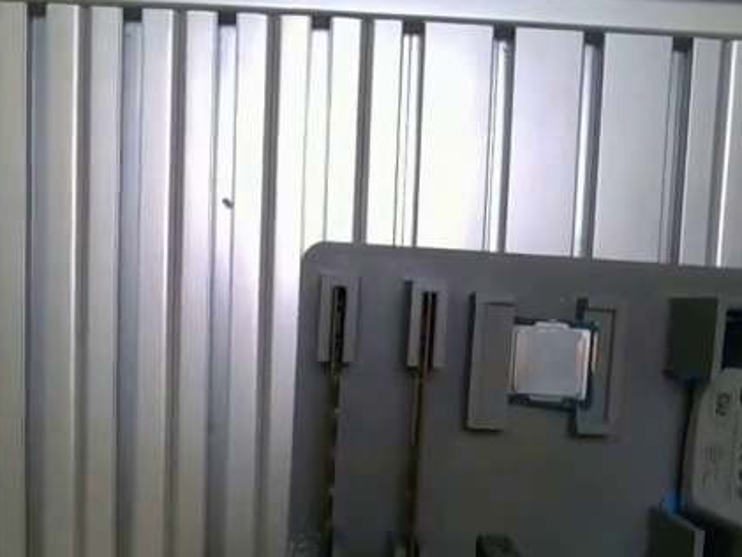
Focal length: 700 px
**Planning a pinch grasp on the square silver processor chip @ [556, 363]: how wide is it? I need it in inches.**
1.3 in

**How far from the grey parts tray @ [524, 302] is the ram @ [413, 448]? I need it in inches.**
3.1 in

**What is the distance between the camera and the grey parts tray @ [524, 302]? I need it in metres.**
0.297 m

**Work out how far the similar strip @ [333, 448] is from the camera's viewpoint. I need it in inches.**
11.8 in

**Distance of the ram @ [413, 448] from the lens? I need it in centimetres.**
29.9 cm

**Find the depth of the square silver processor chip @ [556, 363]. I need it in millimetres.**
292 mm

